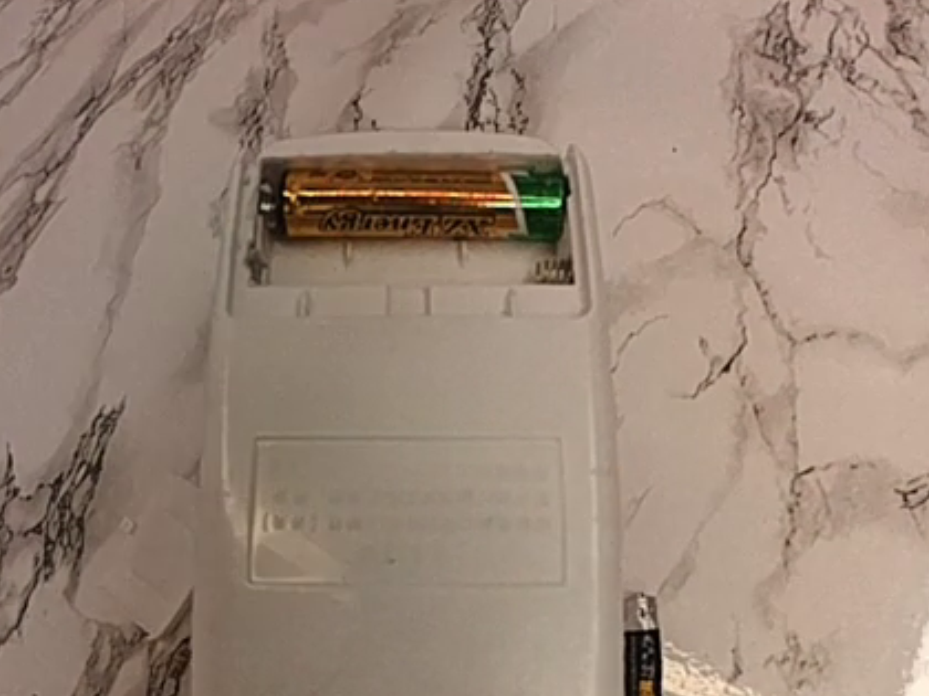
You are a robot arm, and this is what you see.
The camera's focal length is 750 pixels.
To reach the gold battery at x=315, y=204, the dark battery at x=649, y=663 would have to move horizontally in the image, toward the left.
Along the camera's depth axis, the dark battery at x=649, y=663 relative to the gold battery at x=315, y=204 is farther.
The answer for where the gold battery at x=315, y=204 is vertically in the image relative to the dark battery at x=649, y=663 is up.
